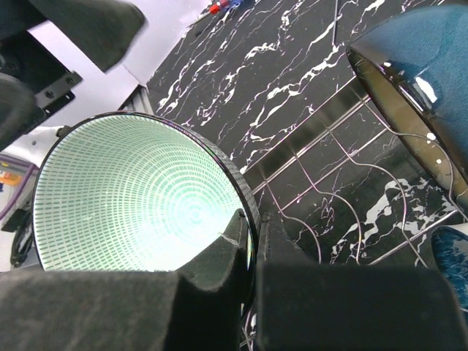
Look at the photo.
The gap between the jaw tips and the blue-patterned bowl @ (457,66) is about 11 centimetres.
